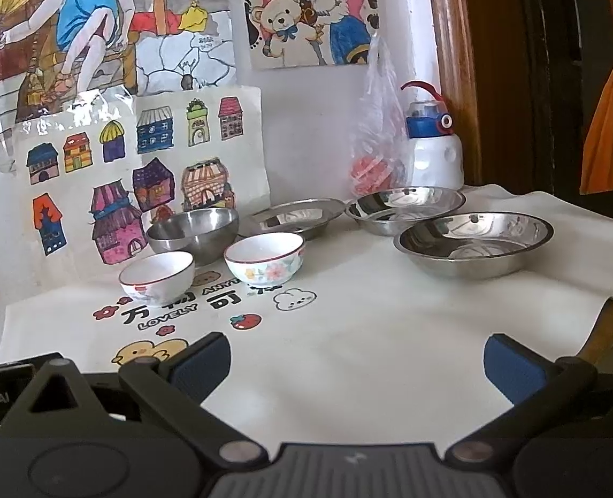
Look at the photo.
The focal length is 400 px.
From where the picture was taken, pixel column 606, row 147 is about 29.4 in away.
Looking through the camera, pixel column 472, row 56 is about 23.4 in away.
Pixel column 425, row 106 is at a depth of 23.8 in.
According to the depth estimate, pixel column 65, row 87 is 17.0 in from the camera.
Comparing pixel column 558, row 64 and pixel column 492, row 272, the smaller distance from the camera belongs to pixel column 492, row 272.
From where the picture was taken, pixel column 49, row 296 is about 18.4 in away.
